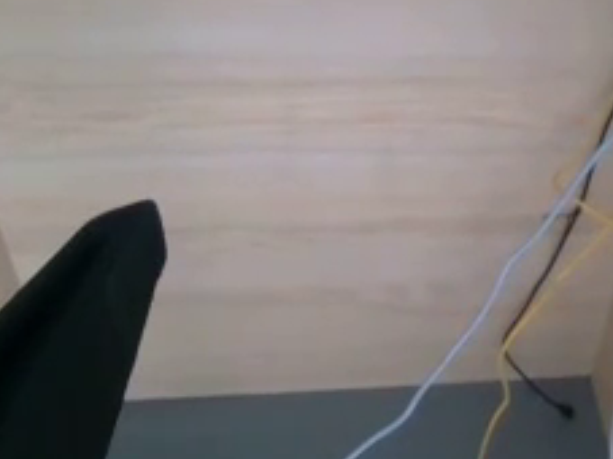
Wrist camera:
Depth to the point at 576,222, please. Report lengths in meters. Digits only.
1.014
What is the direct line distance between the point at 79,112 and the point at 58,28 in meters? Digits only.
0.091
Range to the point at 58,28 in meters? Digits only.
0.868
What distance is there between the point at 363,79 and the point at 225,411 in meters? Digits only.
0.524
